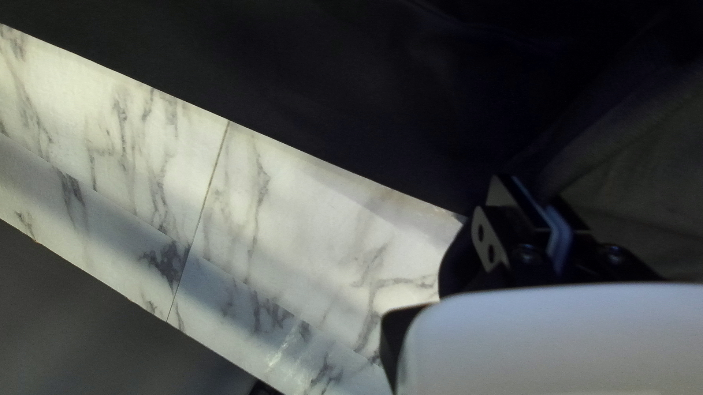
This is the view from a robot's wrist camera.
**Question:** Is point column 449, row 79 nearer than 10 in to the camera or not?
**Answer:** Yes

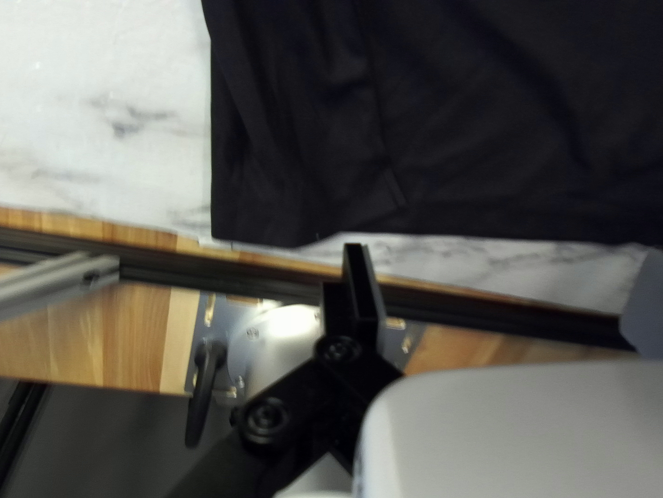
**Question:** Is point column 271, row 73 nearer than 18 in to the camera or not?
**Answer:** Yes

